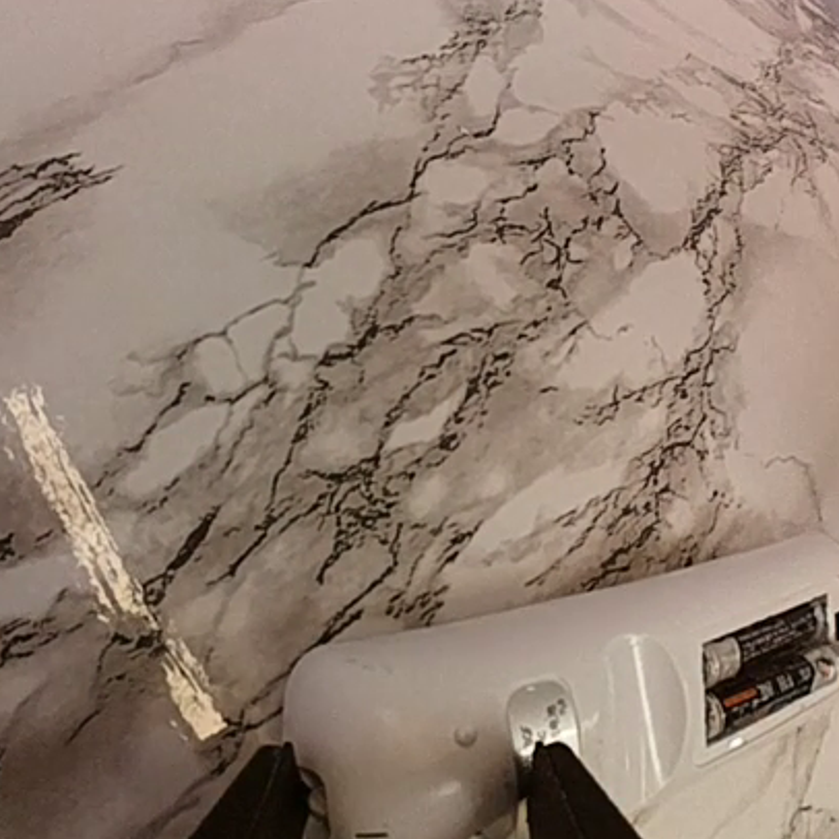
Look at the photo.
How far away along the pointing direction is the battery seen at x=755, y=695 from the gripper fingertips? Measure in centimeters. About 2.4 centimetres
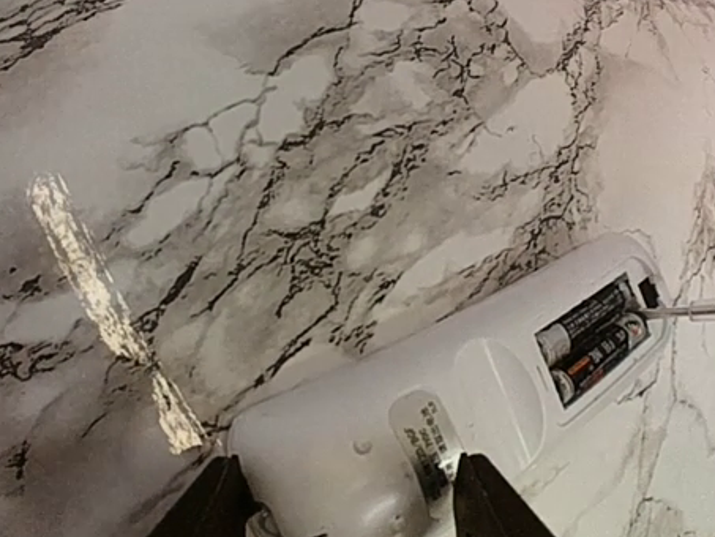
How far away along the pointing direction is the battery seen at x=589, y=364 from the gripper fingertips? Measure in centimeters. About 3.4 centimetres
